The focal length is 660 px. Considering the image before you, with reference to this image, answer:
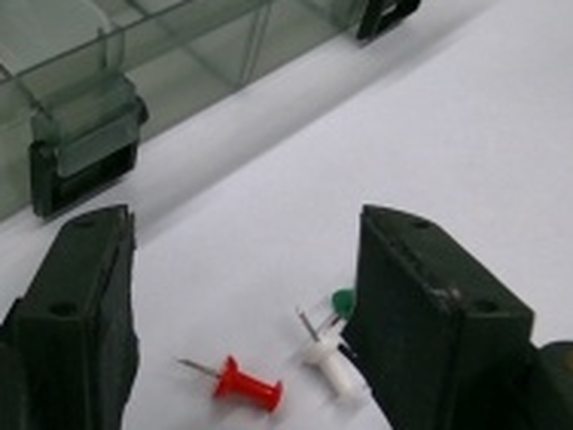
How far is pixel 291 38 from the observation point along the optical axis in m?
0.192

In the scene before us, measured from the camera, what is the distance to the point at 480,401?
0.078 m

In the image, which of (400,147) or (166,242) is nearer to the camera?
(166,242)

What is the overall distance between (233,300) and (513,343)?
0.081m

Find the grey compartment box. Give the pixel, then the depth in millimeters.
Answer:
(19,35), 158 millimeters

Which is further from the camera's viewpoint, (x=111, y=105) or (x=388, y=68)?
(x=388, y=68)

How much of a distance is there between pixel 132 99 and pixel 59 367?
8.0cm

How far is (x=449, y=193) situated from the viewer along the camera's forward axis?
0.611 ft

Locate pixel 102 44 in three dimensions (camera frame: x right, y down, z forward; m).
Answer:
(-0.037, -0.034, 0.129)

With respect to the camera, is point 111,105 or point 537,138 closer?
point 111,105

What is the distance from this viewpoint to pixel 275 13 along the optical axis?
0.175 meters

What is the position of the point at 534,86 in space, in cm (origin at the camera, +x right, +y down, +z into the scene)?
(7.8, -4.0, 22.6)

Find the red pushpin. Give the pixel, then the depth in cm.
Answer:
(245,388), 13.2 cm

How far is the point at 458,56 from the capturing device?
0.227 meters

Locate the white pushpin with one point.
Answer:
(327,361)

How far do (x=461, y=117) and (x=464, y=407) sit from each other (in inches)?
5.63

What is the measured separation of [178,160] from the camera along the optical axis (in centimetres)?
17.1

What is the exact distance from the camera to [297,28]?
0.191 metres

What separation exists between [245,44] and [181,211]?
0.156 ft

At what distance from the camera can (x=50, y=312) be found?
0.232ft

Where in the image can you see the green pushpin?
[342, 303]
